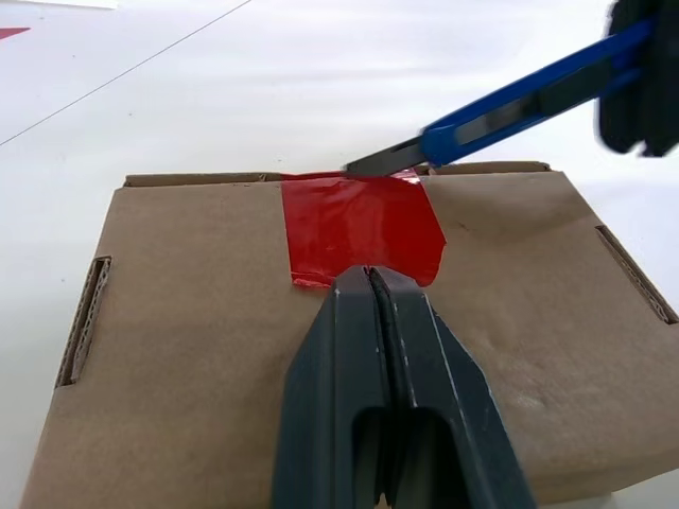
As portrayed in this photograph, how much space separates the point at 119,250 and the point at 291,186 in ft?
0.175

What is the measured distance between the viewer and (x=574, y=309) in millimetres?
112

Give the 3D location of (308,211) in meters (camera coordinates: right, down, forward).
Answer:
(-0.009, -0.013, 0.126)

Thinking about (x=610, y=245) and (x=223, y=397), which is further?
(x=610, y=245)

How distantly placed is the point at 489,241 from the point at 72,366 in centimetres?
11.4

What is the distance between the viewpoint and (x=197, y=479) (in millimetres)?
77

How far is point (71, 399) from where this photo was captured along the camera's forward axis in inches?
3.33

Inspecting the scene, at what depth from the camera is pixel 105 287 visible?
10.3 centimetres

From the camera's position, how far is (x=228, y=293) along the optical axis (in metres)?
0.106

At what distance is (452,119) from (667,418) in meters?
0.097

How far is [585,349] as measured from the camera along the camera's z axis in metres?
0.104

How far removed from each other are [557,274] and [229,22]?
1.198 feet

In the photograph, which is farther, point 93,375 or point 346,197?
point 346,197

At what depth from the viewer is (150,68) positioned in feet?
0.995

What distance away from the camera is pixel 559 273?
120mm

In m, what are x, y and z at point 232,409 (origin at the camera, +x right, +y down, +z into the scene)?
(-0.022, 0.032, 0.086)

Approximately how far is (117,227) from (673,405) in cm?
14.7

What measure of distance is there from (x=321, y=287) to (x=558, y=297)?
65mm

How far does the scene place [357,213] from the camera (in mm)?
127

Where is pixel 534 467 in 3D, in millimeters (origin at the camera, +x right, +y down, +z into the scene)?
(39, 42, 82)
